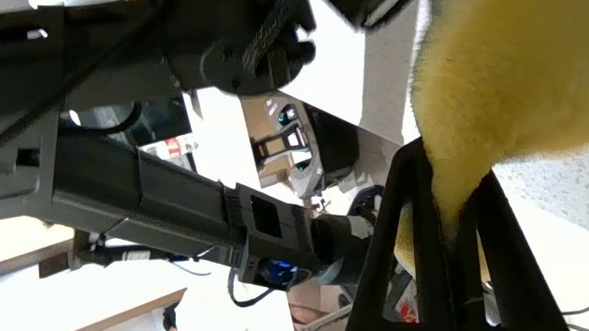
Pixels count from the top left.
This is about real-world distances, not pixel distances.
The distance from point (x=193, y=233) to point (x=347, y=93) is 0.254m.
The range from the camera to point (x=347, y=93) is 0.643m.
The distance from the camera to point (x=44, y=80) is 0.355m.
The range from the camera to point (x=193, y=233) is 0.498m.
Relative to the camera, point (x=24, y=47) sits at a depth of 0.357m.
